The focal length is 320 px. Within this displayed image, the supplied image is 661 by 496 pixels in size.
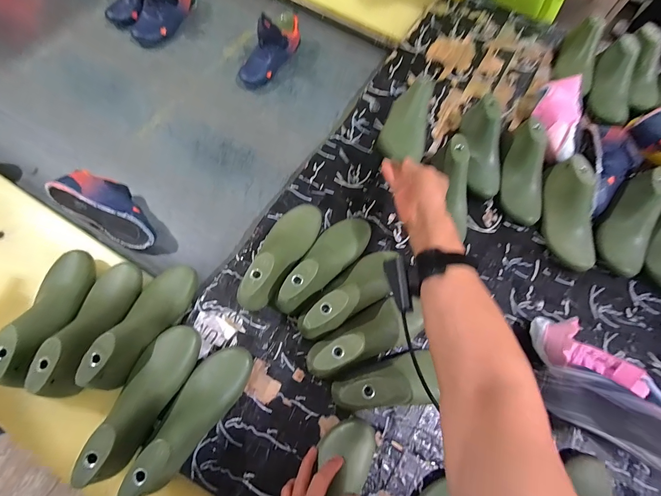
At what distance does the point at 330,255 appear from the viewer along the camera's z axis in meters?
0.495

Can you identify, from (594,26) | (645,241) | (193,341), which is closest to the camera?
(193,341)

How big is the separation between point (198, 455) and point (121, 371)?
0.154 m

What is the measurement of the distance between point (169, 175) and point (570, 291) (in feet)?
2.585

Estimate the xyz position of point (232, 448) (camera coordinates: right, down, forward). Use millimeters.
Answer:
(-135, 274, 432)

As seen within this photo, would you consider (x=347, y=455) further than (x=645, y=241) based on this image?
No

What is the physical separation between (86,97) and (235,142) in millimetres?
322

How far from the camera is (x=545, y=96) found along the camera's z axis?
637 millimetres

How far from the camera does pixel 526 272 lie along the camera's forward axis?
1.806 ft

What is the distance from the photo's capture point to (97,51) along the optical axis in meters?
0.739

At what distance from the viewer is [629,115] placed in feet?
2.189

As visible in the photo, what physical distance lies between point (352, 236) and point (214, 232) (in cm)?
28.0

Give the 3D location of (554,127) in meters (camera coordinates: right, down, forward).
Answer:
(0.422, -0.227, 0.594)

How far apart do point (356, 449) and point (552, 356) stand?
0.310 meters

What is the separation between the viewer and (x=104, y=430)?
36.3 centimetres

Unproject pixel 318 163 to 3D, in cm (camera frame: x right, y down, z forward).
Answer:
(-2.3, -16.3, 60.9)

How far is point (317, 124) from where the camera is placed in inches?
28.26

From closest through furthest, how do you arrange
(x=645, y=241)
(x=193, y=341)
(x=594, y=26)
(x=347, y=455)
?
(x=347, y=455) < (x=193, y=341) < (x=645, y=241) < (x=594, y=26)

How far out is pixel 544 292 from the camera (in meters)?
0.541

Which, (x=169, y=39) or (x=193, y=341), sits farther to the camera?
(x=169, y=39)

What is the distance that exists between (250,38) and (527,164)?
2.332ft

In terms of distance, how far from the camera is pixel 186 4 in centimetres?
79.5

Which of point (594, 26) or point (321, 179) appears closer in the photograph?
point (321, 179)
